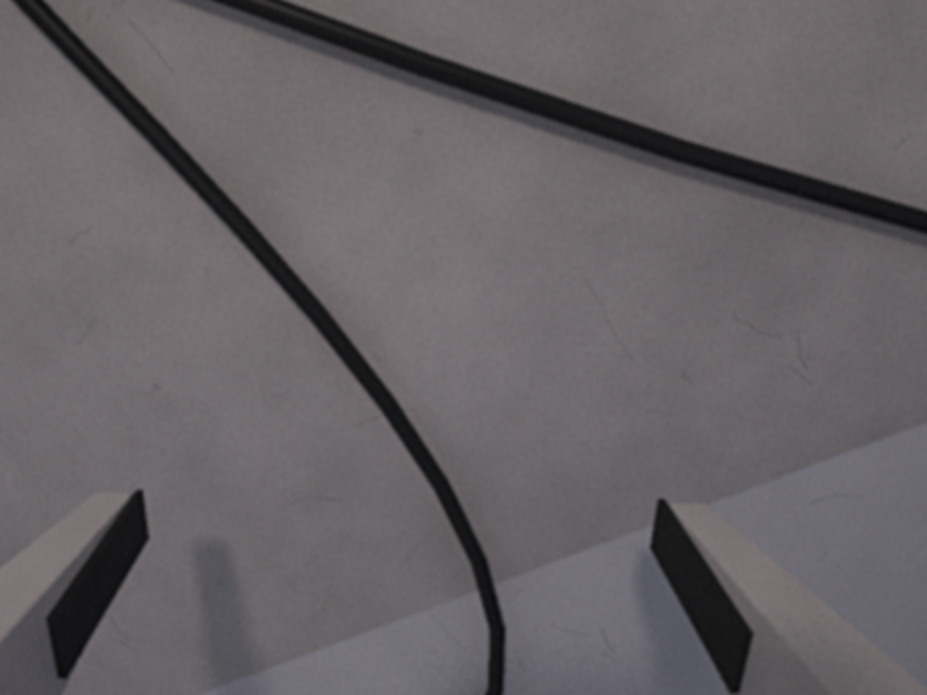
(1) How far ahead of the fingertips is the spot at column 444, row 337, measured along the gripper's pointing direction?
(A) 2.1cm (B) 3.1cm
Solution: (B)
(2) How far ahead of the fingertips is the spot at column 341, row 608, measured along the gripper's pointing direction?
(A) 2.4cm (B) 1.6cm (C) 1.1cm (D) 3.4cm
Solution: (D)
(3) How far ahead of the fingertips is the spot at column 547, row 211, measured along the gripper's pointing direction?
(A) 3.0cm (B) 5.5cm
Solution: (A)
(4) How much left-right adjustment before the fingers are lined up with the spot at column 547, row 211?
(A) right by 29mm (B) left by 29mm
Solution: (A)
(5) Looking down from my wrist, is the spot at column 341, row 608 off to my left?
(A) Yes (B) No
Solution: (A)
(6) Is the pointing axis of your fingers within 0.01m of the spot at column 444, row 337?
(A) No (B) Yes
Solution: (A)
